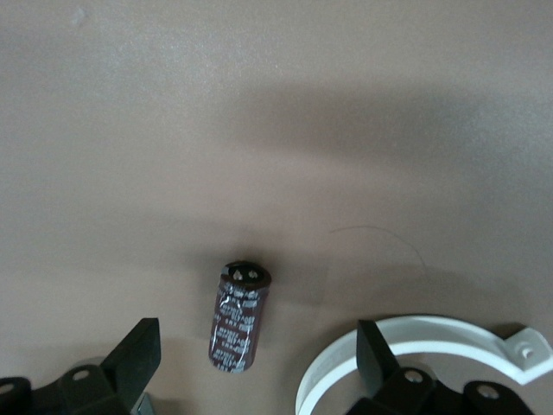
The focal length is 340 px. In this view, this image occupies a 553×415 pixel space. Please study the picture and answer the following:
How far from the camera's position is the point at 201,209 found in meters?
0.20

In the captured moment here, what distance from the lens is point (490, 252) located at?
19.5 centimetres

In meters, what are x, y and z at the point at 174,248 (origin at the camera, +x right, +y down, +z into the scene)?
(-0.065, 0.023, 0.208)

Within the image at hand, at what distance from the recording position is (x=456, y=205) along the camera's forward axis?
188mm

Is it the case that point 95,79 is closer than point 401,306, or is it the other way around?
point 95,79

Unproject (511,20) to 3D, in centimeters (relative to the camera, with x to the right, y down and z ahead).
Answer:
(11.0, -9.0, 15.8)

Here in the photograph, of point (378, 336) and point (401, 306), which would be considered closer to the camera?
point (378, 336)

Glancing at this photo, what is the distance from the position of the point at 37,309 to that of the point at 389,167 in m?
0.25

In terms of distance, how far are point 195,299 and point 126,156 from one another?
0.10 meters

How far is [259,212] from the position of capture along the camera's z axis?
0.20 m

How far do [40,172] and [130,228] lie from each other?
0.200ft

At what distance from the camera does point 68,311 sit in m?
0.23

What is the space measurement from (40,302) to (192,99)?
0.577ft

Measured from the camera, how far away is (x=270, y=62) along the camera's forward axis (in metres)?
0.17

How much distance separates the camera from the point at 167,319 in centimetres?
22.6

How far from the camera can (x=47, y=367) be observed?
0.25 metres

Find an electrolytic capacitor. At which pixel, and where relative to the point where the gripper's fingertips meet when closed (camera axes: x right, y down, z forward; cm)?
(238, 316), offset (-1.2, -0.3, 2.4)

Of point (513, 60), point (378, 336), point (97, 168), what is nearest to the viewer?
point (378, 336)
